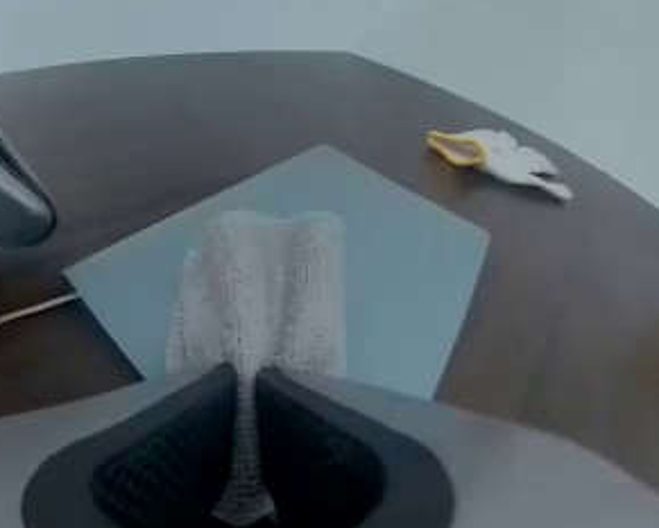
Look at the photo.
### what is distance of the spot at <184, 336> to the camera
~0.13 m

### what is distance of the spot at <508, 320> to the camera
~0.22 m

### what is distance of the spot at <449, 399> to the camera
~0.16 m

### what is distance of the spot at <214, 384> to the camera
~0.10 m

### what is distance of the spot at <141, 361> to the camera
~0.12 m

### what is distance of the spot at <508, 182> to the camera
~0.37 m

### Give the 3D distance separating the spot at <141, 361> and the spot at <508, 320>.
~0.21 m

